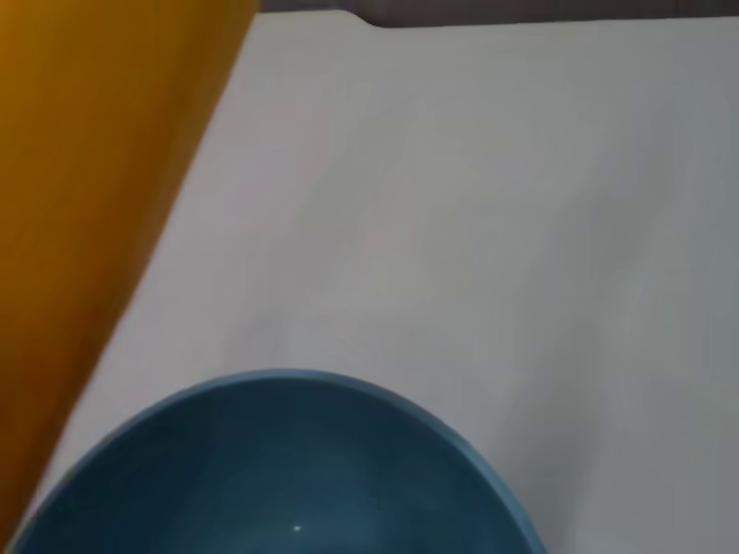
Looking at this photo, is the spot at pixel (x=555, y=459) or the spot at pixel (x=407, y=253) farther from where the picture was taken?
the spot at pixel (x=407, y=253)

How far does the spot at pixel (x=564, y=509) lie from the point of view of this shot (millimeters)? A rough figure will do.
~263mm

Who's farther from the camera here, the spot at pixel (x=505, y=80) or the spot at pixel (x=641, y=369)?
the spot at pixel (x=505, y=80)

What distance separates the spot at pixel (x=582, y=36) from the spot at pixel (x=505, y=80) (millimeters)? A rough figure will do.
~51mm

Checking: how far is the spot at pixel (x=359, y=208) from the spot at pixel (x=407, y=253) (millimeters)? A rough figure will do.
~48mm

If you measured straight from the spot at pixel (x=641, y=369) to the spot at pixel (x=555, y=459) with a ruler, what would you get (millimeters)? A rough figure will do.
~51mm

